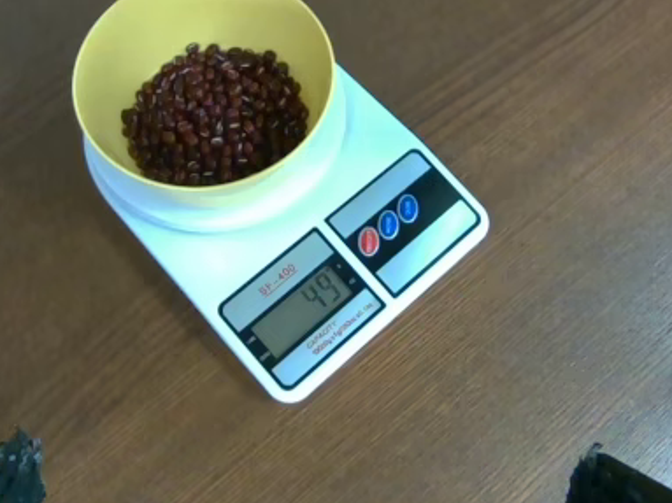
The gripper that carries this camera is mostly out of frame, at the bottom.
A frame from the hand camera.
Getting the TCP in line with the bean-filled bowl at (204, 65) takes 5.8 cm to the left and 4.1 cm up.
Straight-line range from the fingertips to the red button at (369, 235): 21.8 cm.
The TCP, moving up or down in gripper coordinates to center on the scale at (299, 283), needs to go 5.9 cm down.
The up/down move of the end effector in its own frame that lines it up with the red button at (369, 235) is 4.1 cm down.
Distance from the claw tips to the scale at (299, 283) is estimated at 20.2 cm.
